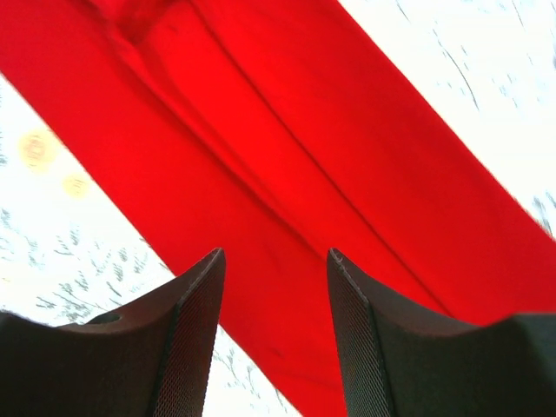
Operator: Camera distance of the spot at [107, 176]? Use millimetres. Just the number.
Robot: 269
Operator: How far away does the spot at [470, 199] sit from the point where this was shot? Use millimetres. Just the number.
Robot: 264
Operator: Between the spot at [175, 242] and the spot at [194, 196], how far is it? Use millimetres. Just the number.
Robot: 39
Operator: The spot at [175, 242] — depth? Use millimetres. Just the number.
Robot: 270
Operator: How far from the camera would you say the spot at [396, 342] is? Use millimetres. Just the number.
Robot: 60
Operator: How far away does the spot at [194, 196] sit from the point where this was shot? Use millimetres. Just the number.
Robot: 268
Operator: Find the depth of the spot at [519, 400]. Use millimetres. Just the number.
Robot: 35
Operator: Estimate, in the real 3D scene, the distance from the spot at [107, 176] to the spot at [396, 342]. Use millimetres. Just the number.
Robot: 267
